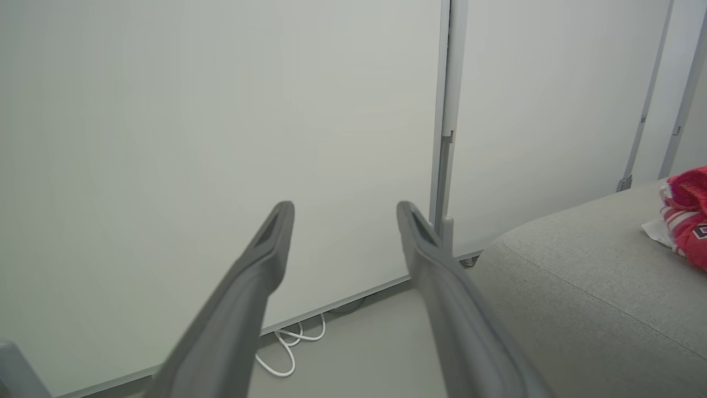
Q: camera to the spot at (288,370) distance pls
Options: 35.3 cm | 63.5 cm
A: 63.5 cm
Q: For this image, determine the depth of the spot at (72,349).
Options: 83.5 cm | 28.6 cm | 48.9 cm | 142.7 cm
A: 48.9 cm
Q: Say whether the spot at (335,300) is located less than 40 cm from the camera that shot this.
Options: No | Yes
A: No
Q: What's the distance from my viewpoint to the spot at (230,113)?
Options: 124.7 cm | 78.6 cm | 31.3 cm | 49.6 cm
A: 49.6 cm
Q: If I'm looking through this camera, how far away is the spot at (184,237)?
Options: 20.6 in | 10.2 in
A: 20.6 in
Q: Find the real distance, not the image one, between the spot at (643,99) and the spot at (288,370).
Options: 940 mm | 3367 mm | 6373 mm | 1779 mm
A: 1779 mm
